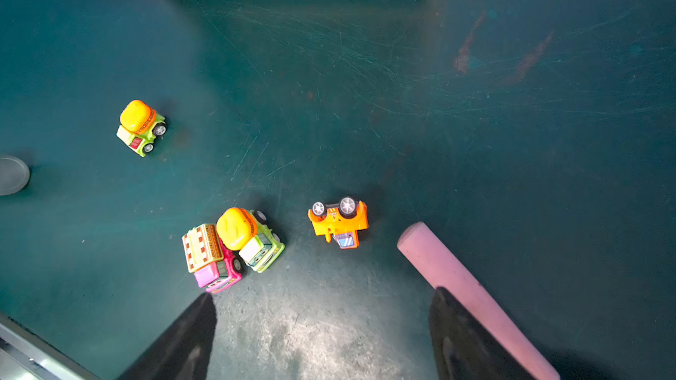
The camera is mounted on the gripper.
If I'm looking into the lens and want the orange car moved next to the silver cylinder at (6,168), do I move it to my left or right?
Right.
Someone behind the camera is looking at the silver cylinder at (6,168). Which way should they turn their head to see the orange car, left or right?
Right.
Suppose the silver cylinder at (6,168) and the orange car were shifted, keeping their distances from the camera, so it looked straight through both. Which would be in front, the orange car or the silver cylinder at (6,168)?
The orange car.
